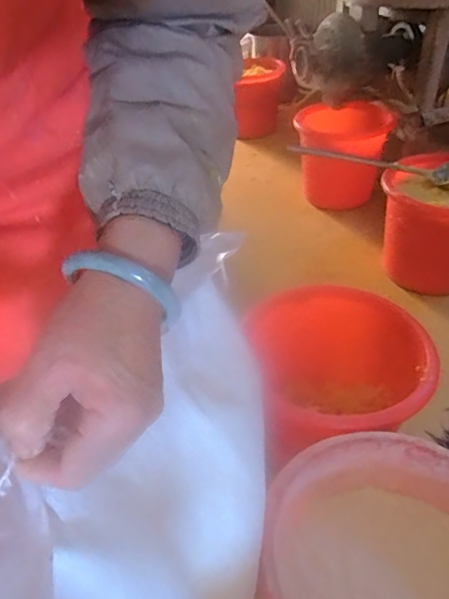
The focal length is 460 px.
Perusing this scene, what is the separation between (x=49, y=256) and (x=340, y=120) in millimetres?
1347

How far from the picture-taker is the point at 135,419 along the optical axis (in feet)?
0.721

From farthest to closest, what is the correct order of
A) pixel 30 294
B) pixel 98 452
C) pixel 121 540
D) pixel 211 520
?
1. pixel 30 294
2. pixel 211 520
3. pixel 121 540
4. pixel 98 452

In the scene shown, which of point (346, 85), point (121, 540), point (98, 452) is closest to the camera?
point (98, 452)

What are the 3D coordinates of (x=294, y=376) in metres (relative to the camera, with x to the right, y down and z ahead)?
(0.145, 0.160, 0.960)

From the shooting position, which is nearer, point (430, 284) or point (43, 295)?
point (43, 295)

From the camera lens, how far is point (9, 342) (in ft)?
1.499

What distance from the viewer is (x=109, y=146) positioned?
0.241 m

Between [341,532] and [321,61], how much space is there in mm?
1215

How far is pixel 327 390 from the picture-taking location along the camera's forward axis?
0.923m

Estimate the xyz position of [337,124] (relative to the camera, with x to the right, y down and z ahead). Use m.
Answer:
(0.370, -0.571, 1.542)

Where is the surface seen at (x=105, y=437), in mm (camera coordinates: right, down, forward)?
(-55, 64, 209)

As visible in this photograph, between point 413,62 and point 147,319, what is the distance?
1416mm

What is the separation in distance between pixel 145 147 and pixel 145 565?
10.66 inches

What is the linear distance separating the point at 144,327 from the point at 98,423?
0.166ft

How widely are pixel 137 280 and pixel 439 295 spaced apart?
140.4cm

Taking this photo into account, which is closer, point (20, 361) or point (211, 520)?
point (211, 520)

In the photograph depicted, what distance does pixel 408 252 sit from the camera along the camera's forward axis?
4.769 ft

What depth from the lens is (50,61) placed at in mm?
356

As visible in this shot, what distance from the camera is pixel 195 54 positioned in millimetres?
265

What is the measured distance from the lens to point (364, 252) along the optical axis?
4.824ft

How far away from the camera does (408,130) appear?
4.549ft
